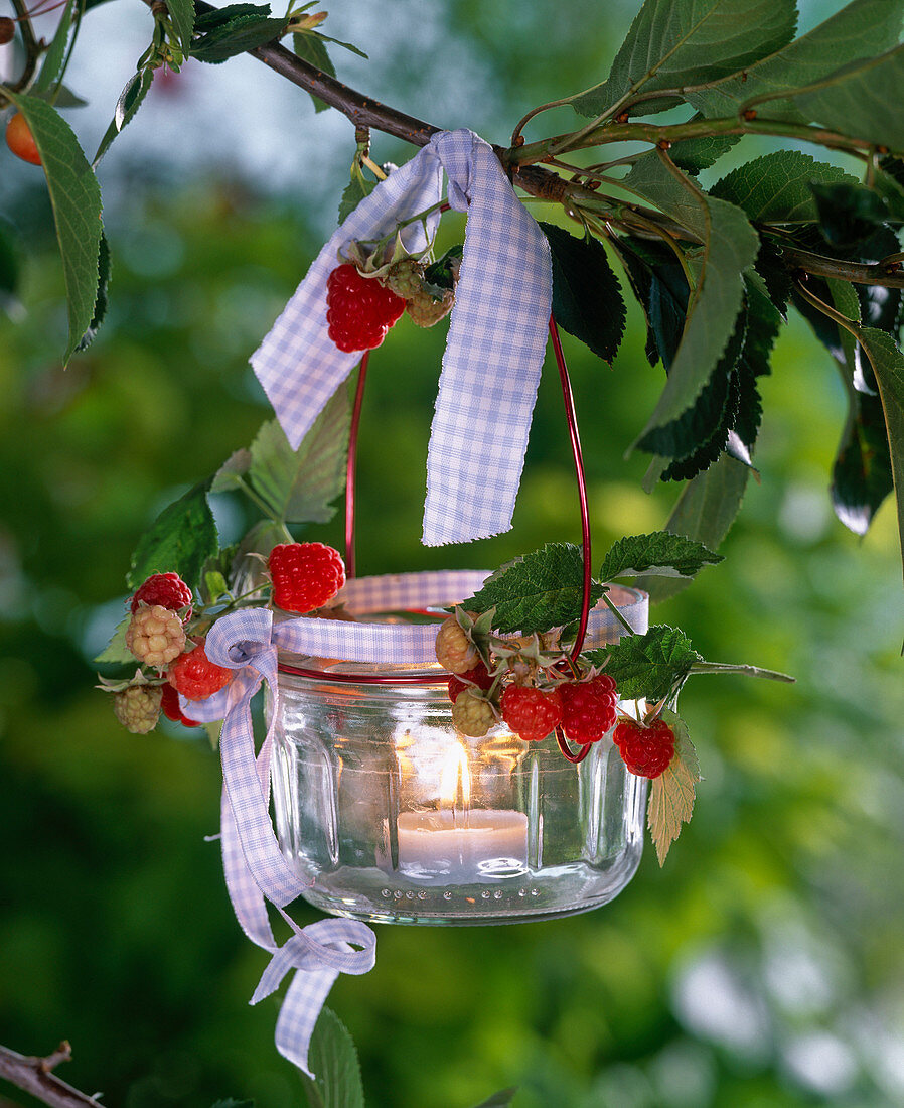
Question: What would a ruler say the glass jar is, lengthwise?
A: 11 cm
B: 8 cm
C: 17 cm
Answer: A

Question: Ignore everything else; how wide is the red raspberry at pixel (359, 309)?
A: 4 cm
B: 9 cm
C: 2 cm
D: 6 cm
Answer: C

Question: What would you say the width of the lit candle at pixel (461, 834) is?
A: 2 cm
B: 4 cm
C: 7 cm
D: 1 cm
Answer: B

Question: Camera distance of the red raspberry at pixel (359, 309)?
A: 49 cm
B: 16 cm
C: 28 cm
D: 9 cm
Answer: A

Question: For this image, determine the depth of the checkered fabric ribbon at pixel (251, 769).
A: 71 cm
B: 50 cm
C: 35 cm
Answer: B

